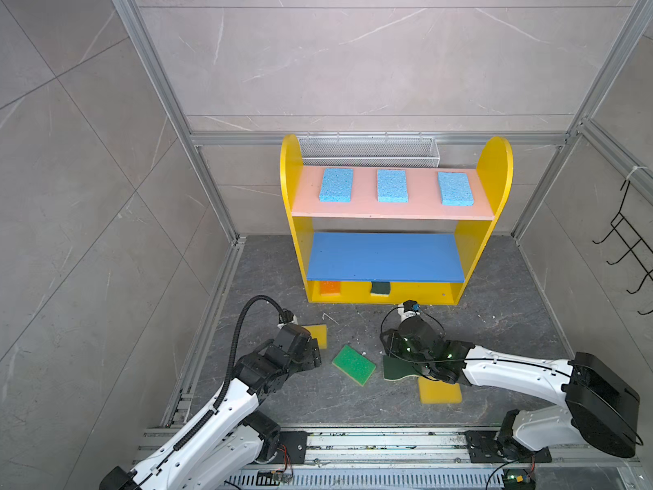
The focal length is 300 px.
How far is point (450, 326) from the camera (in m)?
0.972
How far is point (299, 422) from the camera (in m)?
0.793
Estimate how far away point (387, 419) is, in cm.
80.1
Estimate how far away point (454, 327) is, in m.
0.968
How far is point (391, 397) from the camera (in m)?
0.833
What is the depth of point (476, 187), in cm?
77.9
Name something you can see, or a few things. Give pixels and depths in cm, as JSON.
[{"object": "right dark green wavy sponge", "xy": [378, 287], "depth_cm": 102.9}, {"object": "orange yellow sponge", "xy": [328, 287], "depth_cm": 104.3}, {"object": "yellow shelf with coloured boards", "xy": [420, 232], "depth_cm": 126.5}, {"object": "aluminium rail base", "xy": [433, 457], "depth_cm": 74.5}]
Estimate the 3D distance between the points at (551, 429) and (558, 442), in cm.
3.7
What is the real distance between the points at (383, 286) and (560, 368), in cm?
61.1
